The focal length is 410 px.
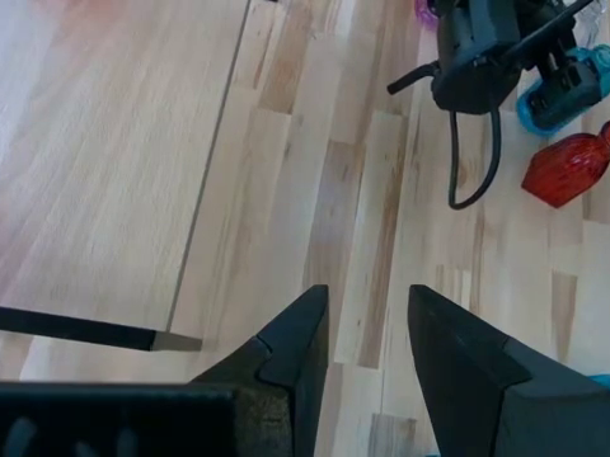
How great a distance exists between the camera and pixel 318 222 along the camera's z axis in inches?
16.86

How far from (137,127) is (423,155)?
303 mm

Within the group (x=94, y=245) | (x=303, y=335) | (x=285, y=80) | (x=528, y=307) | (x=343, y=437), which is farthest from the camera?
(x=285, y=80)

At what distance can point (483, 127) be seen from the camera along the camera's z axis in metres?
0.477

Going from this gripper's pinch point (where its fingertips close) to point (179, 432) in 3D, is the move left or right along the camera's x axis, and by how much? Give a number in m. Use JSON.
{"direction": "left", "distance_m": 0.030}

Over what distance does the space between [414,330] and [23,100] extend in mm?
297

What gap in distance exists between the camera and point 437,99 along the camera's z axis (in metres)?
0.314

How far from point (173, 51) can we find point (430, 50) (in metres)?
0.332

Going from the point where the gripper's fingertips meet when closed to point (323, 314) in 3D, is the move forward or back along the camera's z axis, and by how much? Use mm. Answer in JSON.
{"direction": "back", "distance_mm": 21}

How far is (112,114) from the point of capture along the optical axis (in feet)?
0.928

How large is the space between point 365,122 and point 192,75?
224 millimetres

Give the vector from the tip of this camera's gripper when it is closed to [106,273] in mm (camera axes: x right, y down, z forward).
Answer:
(-137, 7, 146)

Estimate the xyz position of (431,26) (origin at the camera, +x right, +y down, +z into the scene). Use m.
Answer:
(0.160, -0.256, 0.509)

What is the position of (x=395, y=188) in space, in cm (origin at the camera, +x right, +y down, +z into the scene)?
(10.0, -4.4, 44.6)

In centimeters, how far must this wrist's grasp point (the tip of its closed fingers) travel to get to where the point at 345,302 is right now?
30.6

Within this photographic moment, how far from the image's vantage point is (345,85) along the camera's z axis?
47.5 centimetres

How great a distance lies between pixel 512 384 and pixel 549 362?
12mm

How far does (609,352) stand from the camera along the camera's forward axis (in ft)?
1.362

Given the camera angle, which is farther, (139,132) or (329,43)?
(329,43)

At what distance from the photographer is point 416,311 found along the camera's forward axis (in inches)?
3.84

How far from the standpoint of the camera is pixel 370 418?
1.250 ft

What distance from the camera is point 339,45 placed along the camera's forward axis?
19.26 inches

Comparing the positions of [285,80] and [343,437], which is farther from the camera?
[285,80]

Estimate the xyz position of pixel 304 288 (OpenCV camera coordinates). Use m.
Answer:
(0.000, 0.060, 0.409)

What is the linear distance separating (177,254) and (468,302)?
30.1cm

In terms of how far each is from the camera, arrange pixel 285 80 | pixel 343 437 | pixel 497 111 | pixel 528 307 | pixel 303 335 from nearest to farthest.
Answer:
pixel 303 335 < pixel 497 111 < pixel 343 437 < pixel 528 307 < pixel 285 80

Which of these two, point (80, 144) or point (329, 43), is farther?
point (329, 43)
